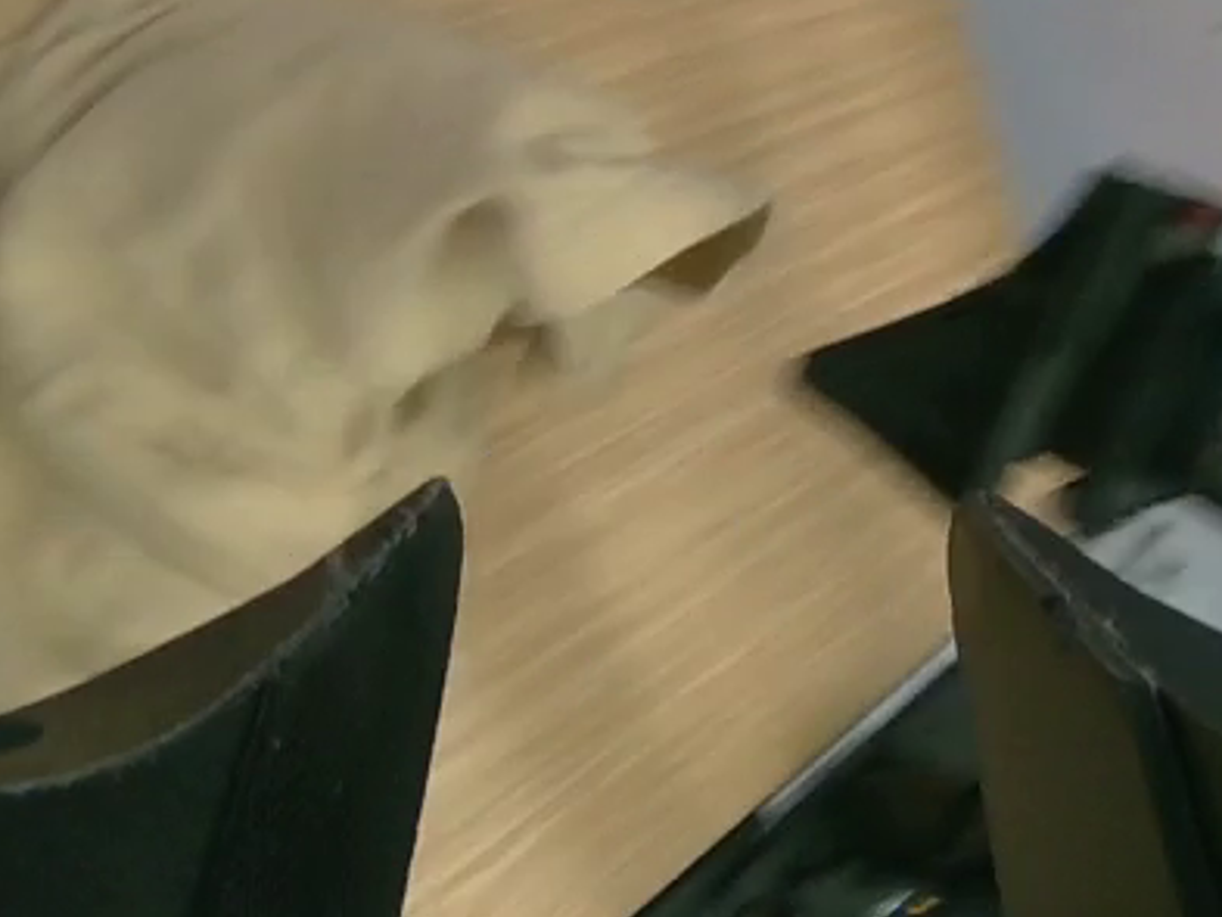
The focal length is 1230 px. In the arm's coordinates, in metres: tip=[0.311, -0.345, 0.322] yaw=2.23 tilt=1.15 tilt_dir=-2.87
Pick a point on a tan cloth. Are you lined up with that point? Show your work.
Tan cloth: at (141, 303)
Going straight down, the gripper lands at: (89, 516)
Offset right in the image ≈ 0.010 m
Offset up in the image ≈ 0.067 m
Image right, in the arm's axes = (cos(yaw), sin(yaw)) = (cos(2.23), sin(2.23)) = (-0.612, 0.790)
Image up, in the arm's axes = (-sin(yaw), cos(yaw)) = (-0.790, -0.612)
Move = offset right * image right + offset up * image up = 0.010 * (-0.612, 0.790) + 0.067 * (-0.790, -0.612) = (-0.059, -0.033) m
Goal = tip + move = (0.311, -0.345) + (-0.059, -0.033) = (0.252, -0.378) m
Length of the move = sqrt((-0.059)^2 + (-0.033)^2) = 0.068 m
Lined up (within 0.02 m)? 0.068 >= 0.02, so no
